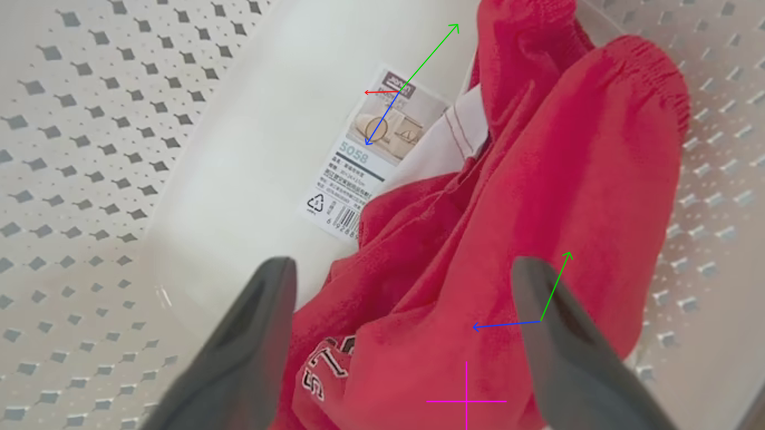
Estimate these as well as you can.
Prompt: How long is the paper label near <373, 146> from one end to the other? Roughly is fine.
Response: Approximately 87 mm

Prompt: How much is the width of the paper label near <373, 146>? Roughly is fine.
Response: Approximately 33 mm

